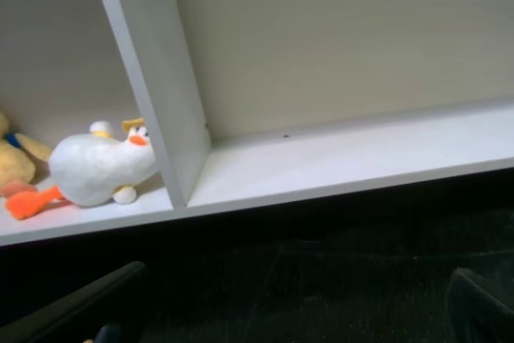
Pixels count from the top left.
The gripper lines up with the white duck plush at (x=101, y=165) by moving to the left.
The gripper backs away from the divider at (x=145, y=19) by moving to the right.
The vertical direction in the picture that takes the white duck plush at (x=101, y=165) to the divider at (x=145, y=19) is up.
